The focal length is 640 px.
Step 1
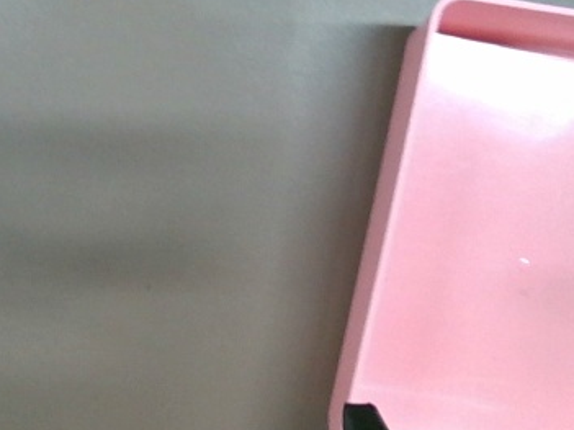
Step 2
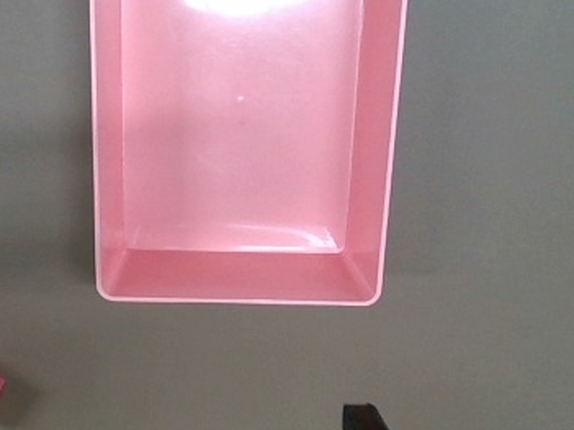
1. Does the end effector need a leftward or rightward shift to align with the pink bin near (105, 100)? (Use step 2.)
left
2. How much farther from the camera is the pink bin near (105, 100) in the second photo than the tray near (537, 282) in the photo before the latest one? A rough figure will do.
0.09 meters
